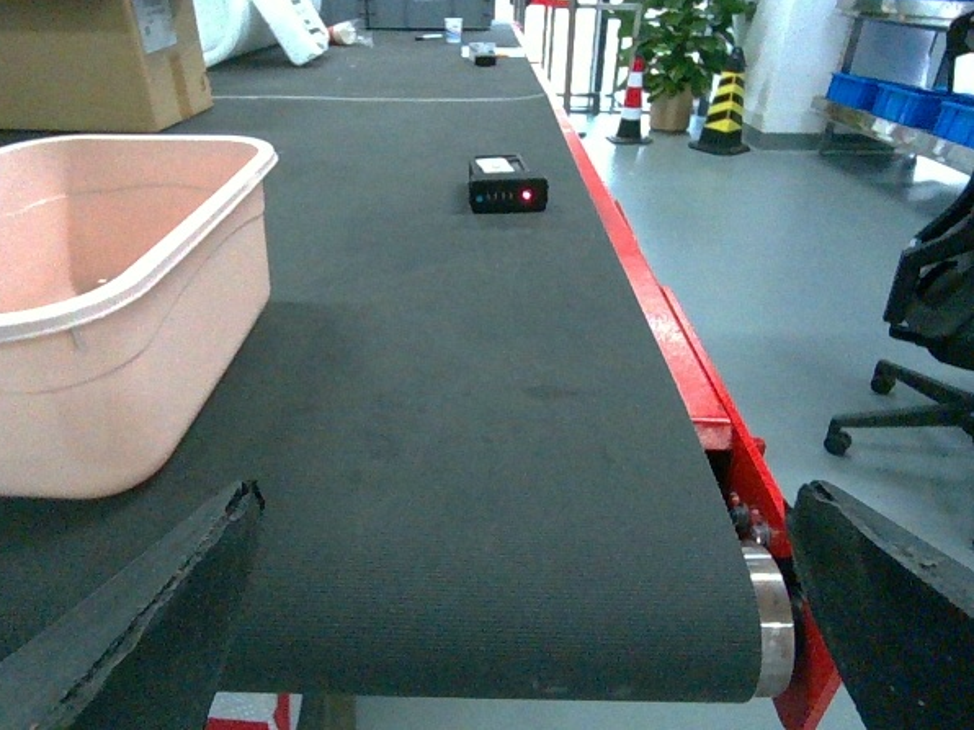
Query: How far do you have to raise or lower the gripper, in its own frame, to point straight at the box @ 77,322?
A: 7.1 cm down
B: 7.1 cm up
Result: A: 7.1 cm down
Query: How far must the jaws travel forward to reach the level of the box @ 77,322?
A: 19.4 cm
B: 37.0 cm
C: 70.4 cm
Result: A: 19.4 cm
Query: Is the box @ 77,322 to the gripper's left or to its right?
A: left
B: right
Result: A: left
